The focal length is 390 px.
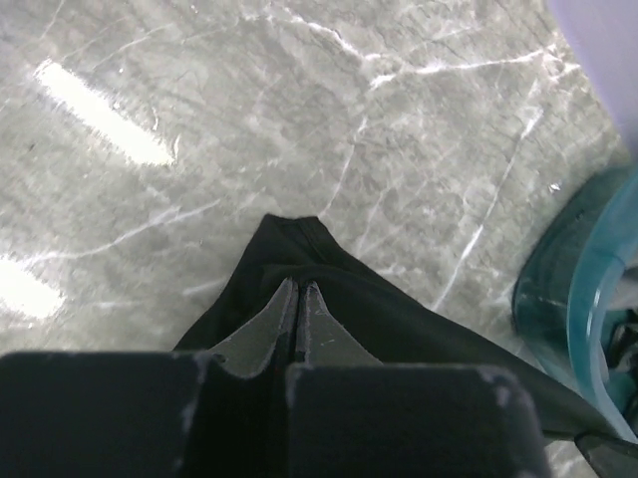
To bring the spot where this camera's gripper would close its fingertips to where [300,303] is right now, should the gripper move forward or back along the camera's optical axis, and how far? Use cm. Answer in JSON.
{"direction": "back", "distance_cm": 3.0}

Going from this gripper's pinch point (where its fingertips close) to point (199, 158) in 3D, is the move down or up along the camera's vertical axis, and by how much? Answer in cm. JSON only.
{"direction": "up", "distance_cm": 6.5}

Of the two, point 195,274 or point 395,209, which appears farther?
point 395,209

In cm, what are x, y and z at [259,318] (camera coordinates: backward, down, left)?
(-10.2, 2.0, 1.5)

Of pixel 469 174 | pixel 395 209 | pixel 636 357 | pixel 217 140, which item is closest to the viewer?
pixel 217 140

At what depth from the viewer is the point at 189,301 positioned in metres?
0.230

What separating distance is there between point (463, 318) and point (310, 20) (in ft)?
0.803

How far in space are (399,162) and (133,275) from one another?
184mm

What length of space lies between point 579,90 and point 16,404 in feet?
1.362

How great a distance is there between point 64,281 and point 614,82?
43.3 cm

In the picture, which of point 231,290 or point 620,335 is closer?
point 231,290

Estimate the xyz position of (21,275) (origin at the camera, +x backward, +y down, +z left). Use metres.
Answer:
(-0.195, 0.017, 0.150)

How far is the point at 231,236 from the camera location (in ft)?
0.767

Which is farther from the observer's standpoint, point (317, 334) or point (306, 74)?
point (306, 74)

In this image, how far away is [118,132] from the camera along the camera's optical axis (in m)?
0.203

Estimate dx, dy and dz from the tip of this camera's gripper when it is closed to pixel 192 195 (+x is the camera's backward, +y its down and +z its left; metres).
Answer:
(-0.073, -0.044, 0.065)

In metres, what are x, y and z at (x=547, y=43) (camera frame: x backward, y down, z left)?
(-0.309, -0.159, -0.185)

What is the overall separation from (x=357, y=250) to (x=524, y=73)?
19.8 centimetres

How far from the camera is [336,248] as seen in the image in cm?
26.0

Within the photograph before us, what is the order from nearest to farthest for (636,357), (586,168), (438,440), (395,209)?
(438,440), (395,209), (586,168), (636,357)

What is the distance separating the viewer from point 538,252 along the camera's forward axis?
1.080 feet

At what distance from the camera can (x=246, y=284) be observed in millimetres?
238

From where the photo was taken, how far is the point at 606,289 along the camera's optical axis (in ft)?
0.806

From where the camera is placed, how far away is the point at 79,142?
0.197m

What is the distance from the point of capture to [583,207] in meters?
0.321

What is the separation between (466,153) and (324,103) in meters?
0.120

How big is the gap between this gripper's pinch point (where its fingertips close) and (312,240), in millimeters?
103
